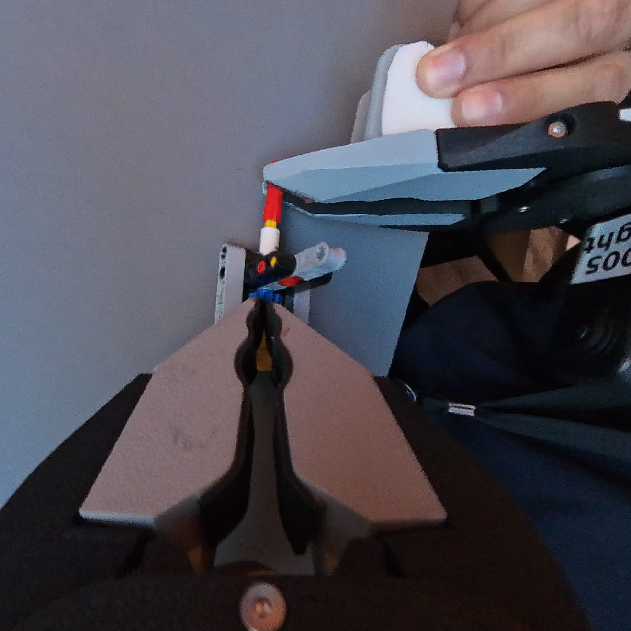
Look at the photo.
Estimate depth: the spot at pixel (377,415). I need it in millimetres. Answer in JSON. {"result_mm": 85}
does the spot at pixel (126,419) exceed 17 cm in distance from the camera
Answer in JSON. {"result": false}
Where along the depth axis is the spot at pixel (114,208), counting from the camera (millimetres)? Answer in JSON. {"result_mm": 123}
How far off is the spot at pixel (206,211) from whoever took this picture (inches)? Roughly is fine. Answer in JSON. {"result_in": 6}
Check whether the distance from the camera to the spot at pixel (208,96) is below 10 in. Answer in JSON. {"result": true}
